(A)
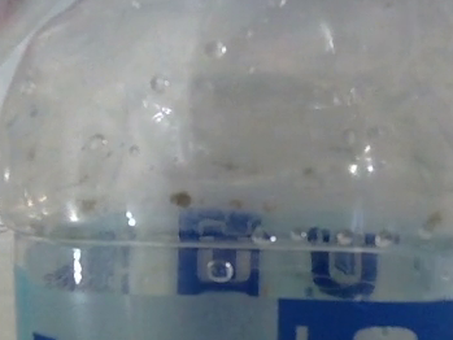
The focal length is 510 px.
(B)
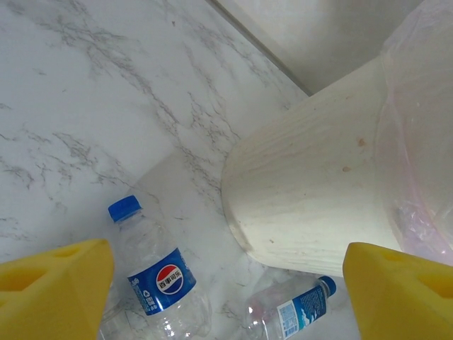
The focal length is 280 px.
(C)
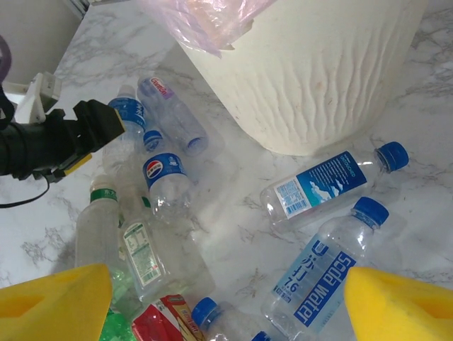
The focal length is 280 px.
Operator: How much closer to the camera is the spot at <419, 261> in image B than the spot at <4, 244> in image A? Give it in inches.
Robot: 1.3
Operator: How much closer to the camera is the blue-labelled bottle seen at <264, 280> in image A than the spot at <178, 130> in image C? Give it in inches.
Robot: 14.5
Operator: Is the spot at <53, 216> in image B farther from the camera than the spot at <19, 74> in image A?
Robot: Yes.
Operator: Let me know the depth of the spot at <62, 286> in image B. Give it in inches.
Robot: 2.7
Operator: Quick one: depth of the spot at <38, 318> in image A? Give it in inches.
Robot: 2.2
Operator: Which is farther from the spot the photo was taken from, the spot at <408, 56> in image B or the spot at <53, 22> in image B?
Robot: spot at <53, 22> in image B
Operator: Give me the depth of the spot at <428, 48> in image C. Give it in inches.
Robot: 14.6
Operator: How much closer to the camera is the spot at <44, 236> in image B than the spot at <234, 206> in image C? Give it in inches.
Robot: 4.8
